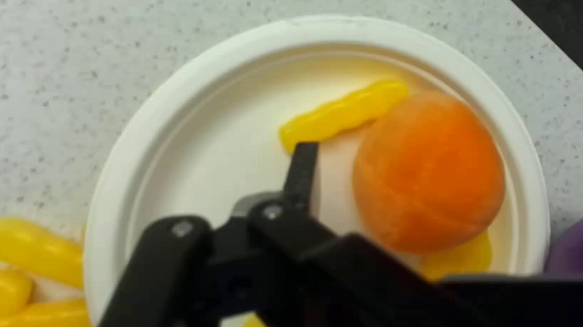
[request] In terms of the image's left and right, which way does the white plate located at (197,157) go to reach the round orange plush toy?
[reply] Right.
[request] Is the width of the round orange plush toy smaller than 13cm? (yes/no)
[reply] Yes.
